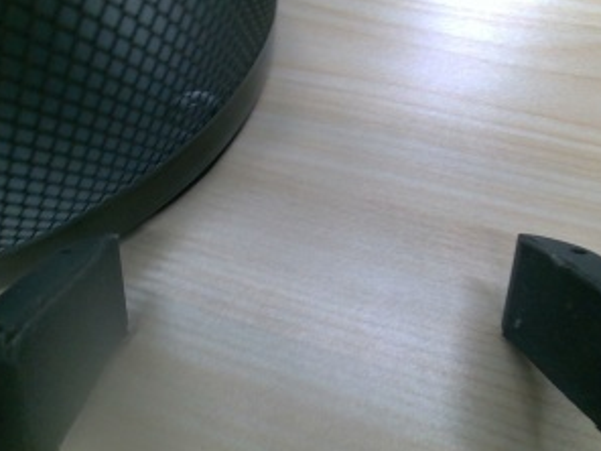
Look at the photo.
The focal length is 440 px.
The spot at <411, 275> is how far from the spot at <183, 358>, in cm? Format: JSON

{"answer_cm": 5.9}

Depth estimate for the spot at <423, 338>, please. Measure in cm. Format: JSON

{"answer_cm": 10.7}

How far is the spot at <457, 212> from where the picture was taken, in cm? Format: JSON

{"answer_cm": 12.0}

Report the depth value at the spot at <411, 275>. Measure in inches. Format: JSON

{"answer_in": 4.4}

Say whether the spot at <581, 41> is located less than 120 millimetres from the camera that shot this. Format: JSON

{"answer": false}

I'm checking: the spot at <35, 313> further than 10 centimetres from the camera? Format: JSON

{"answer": false}

